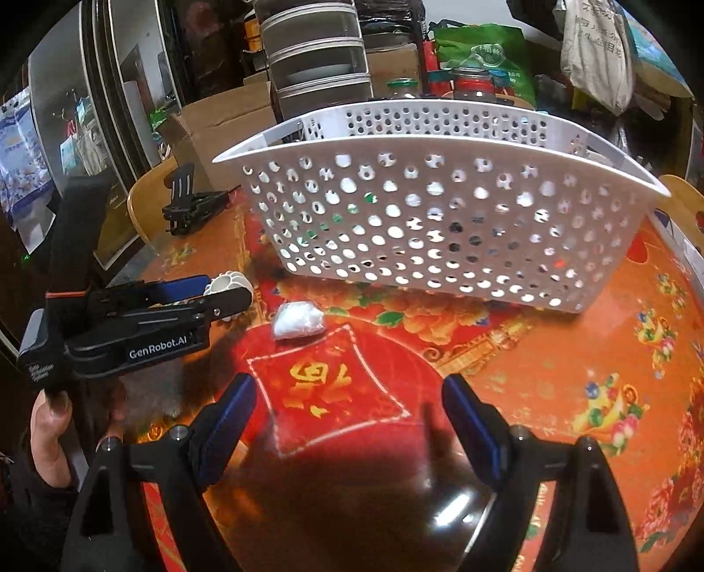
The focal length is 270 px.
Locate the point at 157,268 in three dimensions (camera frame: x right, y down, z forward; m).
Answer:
(-0.281, -0.049, 0.322)

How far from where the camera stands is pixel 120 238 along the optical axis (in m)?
0.691

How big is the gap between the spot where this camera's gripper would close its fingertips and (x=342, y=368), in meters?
0.046

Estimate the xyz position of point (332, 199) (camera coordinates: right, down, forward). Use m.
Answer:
(-0.009, -0.059, 0.146)

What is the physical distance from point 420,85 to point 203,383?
1.070 meters

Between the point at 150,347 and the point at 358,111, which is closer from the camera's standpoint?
the point at 150,347

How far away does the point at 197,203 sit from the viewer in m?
0.369

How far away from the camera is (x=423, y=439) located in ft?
0.434

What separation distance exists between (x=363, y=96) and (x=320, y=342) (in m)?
0.598

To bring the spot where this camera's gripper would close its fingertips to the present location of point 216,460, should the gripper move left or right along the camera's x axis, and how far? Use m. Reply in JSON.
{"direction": "left", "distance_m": 0.046}

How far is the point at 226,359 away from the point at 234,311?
0.136 feet

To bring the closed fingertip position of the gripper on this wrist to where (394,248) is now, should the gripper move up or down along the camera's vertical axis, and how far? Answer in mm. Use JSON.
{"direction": "up", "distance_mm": 69}

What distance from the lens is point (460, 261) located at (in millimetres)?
152

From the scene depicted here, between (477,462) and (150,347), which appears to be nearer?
(477,462)

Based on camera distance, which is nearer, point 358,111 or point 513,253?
point 513,253

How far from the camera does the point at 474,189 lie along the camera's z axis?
0.363 ft

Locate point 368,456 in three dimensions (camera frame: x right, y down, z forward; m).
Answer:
(0.011, 0.085, 0.131)

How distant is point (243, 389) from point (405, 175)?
0.122m

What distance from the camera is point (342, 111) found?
0.874 ft

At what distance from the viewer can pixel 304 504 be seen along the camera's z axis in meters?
0.116

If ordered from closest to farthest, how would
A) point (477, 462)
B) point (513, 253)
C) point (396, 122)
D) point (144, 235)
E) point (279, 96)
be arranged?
1. point (477, 462)
2. point (513, 253)
3. point (396, 122)
4. point (144, 235)
5. point (279, 96)

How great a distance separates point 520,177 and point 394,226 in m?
0.076

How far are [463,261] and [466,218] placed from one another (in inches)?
1.29

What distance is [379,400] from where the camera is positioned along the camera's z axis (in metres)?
0.154

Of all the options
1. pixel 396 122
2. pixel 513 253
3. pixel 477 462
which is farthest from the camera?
pixel 396 122

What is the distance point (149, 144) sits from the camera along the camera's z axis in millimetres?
870

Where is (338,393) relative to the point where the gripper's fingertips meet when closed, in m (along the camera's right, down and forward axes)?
(-0.008, 0.021, 0.033)
